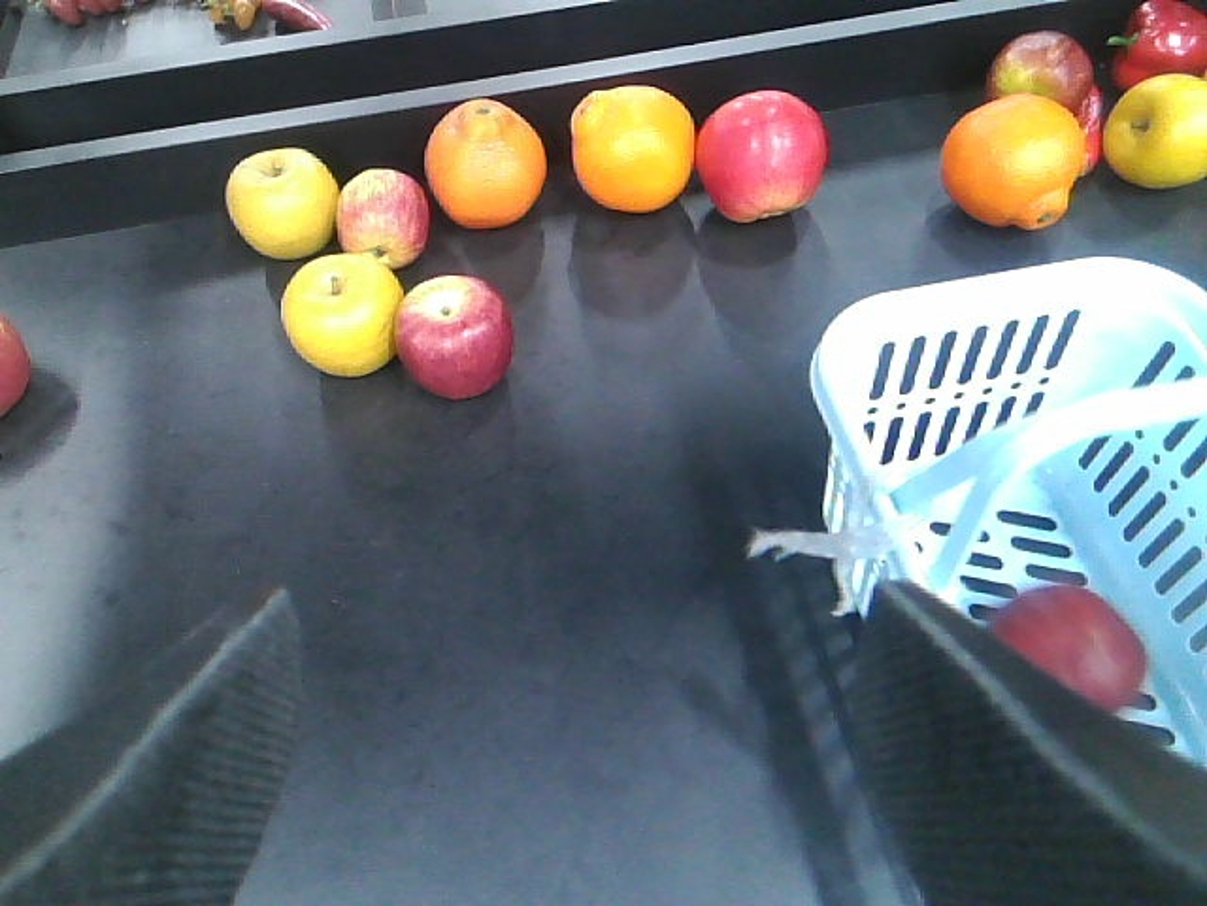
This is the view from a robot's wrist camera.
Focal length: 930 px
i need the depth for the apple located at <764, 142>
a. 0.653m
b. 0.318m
a
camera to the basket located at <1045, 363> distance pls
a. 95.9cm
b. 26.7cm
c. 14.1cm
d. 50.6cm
d
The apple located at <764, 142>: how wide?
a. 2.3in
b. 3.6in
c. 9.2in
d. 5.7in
b
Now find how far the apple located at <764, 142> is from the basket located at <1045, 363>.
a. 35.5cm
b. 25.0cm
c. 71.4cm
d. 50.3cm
b
